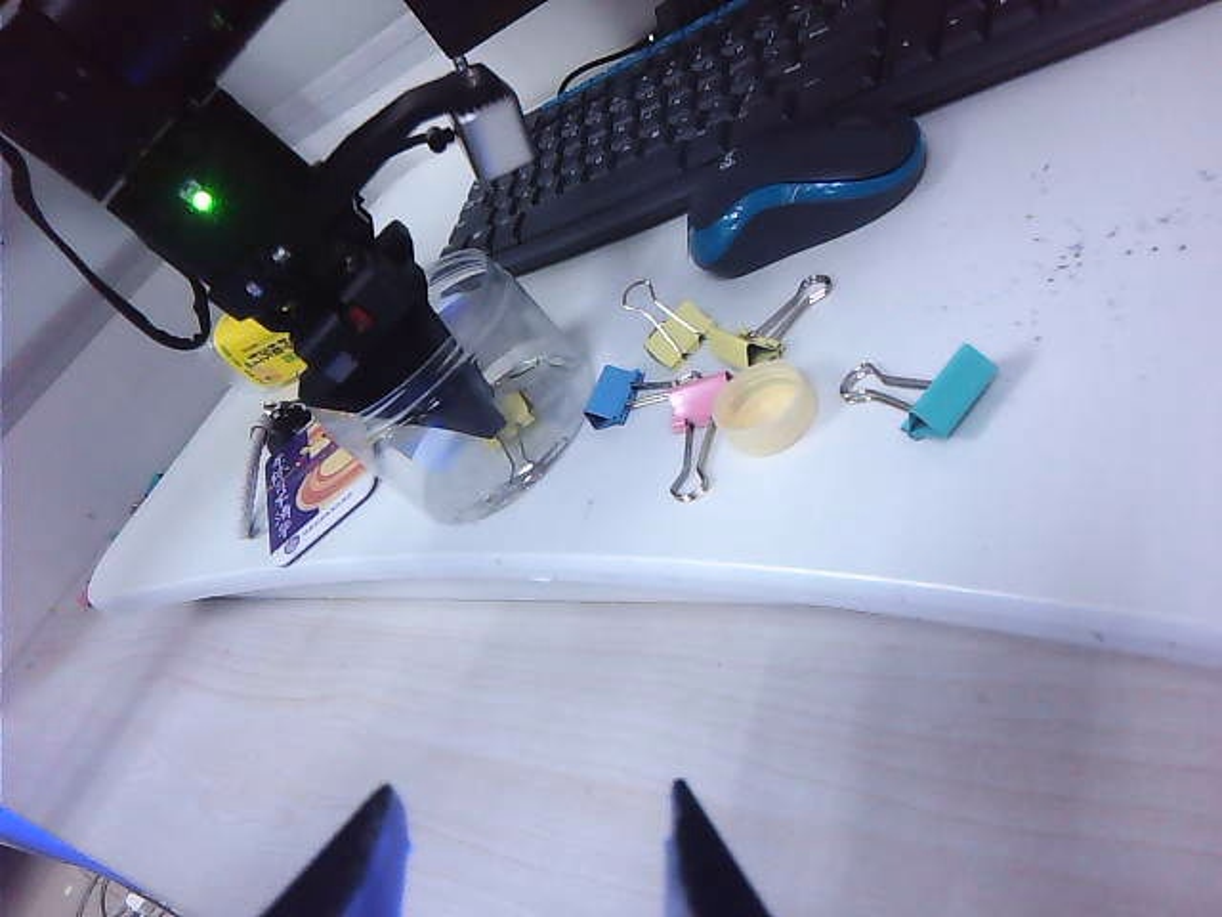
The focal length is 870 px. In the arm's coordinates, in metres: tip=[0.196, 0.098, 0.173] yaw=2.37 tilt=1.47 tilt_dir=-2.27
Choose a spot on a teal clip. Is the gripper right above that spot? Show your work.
Teal clip: pixel (969, 373)
Going straight down, the gripper lands: below the picture
Error right in the picture ≈ 0.061 m
Error up in the picture ≈ 0.150 m
Picture right, in the arm's axes = (cos(yaw), sin(yaw)) = (cos(2.37), sin(2.37)) = (-0.717, 0.697)
Picture up, in the arm's axes = (-sin(yaw), cos(yaw)) = (-0.697, -0.717)
Move = error right * picture right + error up * picture up = 0.061 * (-0.717, 0.697) + 0.150 * (-0.697, -0.717) = (-0.148, -0.065) m
Goal = tip + move = (0.196, 0.098) + (-0.148, -0.065) = (0.048, 0.033) m
Distance to move = sqrt((-0.148)^2 + (-0.065)^2) = 0.162 m
Lined up (within 0.02 m)? 0.162 >= 0.02, so no
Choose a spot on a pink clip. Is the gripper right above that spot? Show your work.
Pink clip: pixel (694, 396)
Going straight down, the gripper lands: below the picture
Error right in the picture ≈ -0.023 m
Error up in the picture ≈ 0.205 m
Picture right, in the arm's axes = (cos(yaw), sin(yaw)) = (cos(2.37), sin(2.37)) = (-0.717, 0.697)
Picture up, in the arm's axes = (-sin(yaw), cos(yaw)) = (-0.697, -0.717)
Move = error right * picture right + error up * picture up = -0.023 * (-0.717, 0.697) + 0.205 * (-0.697, -0.717) = (-0.126, -0.163) m
Goal = tip + move = (0.196, 0.098) + (-0.126, -0.163) = (0.070, -0.065) m
Distance to move = sqrt((-0.126)^2 + (-0.163)^2) = 0.206 m
Lined up (within 0.02 m)? 0.206 >= 0.02, so no
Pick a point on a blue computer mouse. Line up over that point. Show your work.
Blue computer mouse: pixel (791, 190)
Going straight down, the gripper lands: below the picture
Error right in the picture ≈ 0.035 m
Error up in the picture ≈ 0.265 m
Picture right, in the arm's axes = (cos(yaw), sin(yaw)) = (cos(2.37), sin(2.37)) = (-0.717, 0.697)
Picture up, in the arm's axes = (-sin(yaw), cos(yaw)) = (-0.697, -0.717)
Move = error right * picture right + error up * picture up = 0.035 * (-0.717, 0.697) + 0.265 * (-0.697, -0.717) = (-0.210, -0.166) m
Goal = tip + move = (0.196, 0.098) + (-0.210, -0.166) = (-0.014, -0.068) m
Distance to move = sqrt((-0.210)^2 + (-0.166)^2) = 0.268 m
Already lined up (within 0.02 m)? 0.268 >= 0.02, so no
